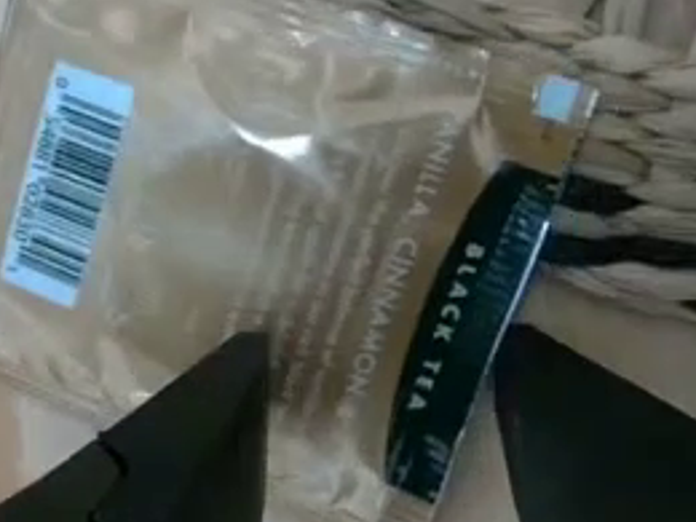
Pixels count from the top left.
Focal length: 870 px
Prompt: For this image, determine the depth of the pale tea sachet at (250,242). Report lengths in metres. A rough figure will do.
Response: Roughly 0.11 m.

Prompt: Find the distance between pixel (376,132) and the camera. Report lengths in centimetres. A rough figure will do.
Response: Roughly 10 cm from the viewpoint.

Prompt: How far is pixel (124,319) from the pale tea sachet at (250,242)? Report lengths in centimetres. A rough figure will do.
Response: About 2 cm apart.

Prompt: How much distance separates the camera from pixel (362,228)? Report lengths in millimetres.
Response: The depth is 104 mm.

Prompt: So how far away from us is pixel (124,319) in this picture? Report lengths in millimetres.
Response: Somewhere near 115 mm.

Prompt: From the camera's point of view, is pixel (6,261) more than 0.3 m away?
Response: no

